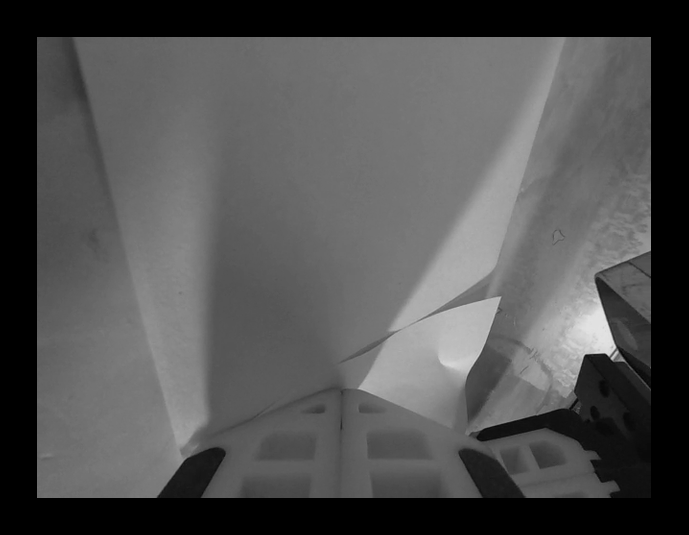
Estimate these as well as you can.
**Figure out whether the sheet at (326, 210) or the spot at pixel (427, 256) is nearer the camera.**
sheet at (326, 210)

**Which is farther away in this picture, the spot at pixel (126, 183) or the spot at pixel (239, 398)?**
spot at pixel (239, 398)

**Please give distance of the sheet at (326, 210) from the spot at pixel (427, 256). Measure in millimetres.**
39

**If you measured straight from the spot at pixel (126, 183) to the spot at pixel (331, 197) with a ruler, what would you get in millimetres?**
34

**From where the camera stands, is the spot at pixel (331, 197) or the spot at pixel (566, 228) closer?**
spot at pixel (331, 197)

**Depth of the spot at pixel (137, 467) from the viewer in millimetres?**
62

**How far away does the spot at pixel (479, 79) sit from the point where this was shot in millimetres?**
87

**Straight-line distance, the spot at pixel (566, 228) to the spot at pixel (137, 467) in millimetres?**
182

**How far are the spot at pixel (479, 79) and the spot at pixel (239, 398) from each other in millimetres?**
88

